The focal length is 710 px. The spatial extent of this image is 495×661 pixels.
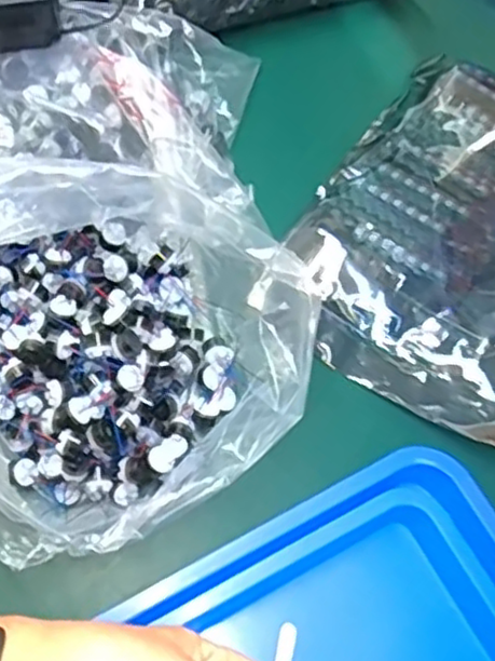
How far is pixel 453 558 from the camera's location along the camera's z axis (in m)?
0.58

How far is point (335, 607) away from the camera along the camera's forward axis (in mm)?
567

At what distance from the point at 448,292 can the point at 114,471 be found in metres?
0.34

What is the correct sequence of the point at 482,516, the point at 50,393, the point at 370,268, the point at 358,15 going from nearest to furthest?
the point at 50,393 → the point at 482,516 → the point at 370,268 → the point at 358,15

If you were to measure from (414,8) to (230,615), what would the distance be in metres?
0.69

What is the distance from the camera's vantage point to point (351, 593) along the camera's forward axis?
572 mm

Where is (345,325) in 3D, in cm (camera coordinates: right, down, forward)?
(8.7, -0.2, 67.3)

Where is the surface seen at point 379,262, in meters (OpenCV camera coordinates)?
(0.113, -0.057, 0.658)

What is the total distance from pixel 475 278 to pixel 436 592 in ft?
0.92

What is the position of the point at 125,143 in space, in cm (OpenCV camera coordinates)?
(-10.4, -15.5, 60.4)

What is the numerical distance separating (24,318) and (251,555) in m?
0.26

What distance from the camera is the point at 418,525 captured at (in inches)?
23.09

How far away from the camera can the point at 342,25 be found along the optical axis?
85.1cm

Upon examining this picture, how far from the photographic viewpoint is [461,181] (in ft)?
2.31

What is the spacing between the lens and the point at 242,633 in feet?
1.78

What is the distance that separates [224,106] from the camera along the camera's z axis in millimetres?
725

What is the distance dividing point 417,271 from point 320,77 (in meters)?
0.32

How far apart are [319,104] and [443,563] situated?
1.862 feet

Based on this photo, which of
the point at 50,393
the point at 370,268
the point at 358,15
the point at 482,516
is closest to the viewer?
the point at 50,393

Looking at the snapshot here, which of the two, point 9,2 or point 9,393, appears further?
point 9,2

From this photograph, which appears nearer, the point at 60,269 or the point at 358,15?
the point at 60,269

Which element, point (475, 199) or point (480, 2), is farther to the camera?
point (480, 2)

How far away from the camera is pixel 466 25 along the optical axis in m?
0.88
